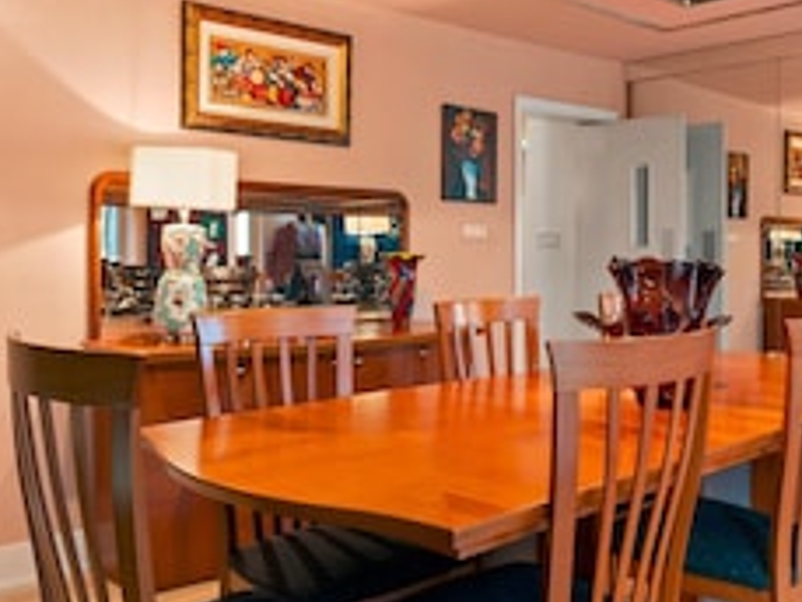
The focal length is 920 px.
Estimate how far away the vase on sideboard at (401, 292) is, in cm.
383.6
